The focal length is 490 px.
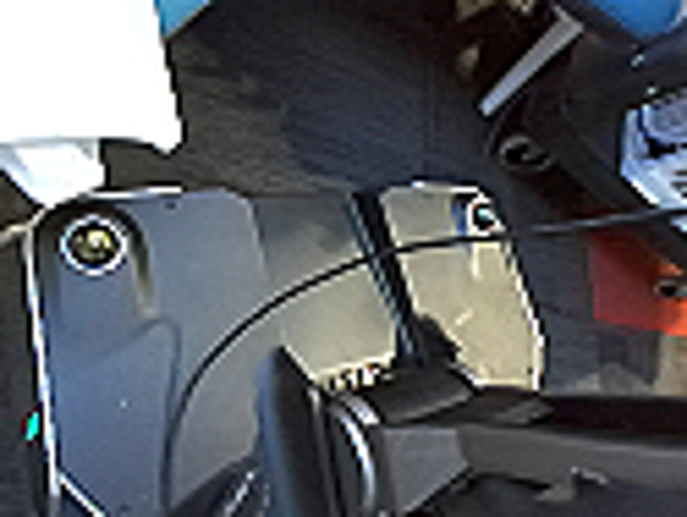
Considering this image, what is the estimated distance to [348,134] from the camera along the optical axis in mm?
1014

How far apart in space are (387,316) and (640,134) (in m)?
1.012

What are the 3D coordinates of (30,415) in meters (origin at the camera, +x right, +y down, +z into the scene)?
(-0.284, 0.142, 0.429)

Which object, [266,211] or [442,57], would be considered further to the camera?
[442,57]

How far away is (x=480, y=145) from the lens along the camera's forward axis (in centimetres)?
124.9

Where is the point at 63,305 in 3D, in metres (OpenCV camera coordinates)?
(-0.250, 0.042, 0.427)

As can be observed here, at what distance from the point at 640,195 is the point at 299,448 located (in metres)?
1.137

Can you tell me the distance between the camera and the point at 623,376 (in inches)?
57.90

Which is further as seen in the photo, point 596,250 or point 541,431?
point 596,250

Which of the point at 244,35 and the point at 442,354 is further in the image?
the point at 244,35

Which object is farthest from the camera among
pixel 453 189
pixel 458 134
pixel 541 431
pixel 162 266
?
pixel 458 134

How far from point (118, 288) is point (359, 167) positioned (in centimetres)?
63.9

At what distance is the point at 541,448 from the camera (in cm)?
33.1

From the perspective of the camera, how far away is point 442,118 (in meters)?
1.185

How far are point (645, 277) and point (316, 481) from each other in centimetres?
156.6

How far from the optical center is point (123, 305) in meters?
0.455

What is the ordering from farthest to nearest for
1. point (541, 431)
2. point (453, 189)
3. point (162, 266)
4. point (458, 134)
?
point (458, 134)
point (453, 189)
point (162, 266)
point (541, 431)

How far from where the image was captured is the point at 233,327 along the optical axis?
1.665ft

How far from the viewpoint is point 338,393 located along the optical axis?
0.488m

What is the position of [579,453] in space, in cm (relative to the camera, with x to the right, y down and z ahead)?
(14.8, 12.2, 31.0)

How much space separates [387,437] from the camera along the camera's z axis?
42.8 centimetres

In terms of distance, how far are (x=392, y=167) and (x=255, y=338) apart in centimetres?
64.0

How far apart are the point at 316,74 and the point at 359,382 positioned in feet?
2.193
